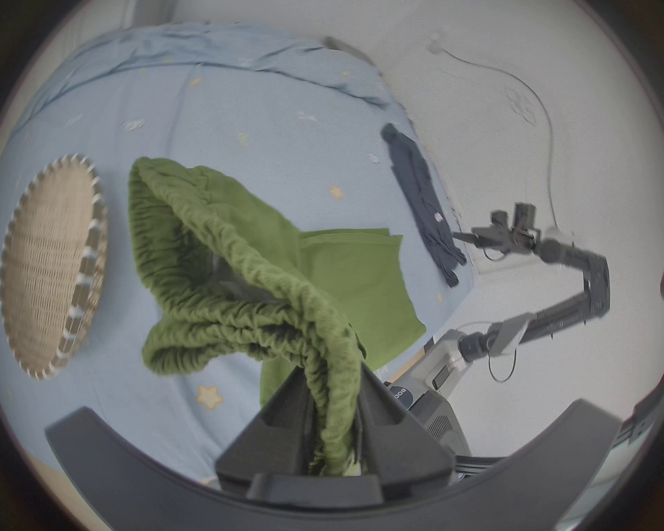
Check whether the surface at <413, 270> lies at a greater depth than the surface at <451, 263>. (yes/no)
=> No
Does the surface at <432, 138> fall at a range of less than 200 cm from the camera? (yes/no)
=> Yes
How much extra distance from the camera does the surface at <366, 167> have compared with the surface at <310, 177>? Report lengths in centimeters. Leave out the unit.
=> 11.1
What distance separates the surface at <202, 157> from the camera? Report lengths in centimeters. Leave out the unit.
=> 23.4
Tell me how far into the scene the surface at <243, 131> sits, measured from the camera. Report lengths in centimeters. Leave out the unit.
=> 28.3
